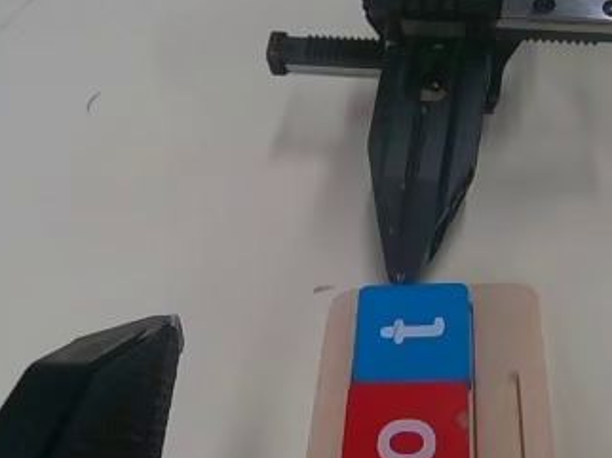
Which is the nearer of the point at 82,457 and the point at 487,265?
the point at 82,457

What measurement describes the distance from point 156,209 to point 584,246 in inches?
6.02

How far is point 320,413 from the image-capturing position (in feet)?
0.606

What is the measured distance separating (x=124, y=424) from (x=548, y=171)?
20.9 centimetres

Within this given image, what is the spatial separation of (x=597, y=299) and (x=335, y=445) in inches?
3.69

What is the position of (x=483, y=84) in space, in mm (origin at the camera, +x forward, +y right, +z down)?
(235, 56, -46)

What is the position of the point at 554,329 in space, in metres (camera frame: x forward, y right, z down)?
(0.207, 0.071, 0.029)

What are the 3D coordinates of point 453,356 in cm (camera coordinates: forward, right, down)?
(17.5, 3.5, 3.1)

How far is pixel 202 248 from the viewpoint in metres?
0.261

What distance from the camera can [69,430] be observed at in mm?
70

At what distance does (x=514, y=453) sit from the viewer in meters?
0.166

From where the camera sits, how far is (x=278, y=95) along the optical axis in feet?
1.060

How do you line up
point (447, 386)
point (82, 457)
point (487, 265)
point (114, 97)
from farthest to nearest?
point (114, 97), point (487, 265), point (447, 386), point (82, 457)

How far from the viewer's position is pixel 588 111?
0.280m

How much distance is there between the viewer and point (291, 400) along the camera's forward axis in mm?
207

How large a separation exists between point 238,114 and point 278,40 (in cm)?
5.2

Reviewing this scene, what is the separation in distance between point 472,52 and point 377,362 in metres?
0.112

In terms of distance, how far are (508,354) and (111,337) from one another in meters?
0.123

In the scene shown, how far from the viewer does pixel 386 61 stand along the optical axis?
0.244 m

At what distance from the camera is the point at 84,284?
0.856 ft

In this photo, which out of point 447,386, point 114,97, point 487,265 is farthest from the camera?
point 114,97

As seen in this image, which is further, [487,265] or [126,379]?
[487,265]

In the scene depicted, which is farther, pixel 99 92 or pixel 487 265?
pixel 99 92
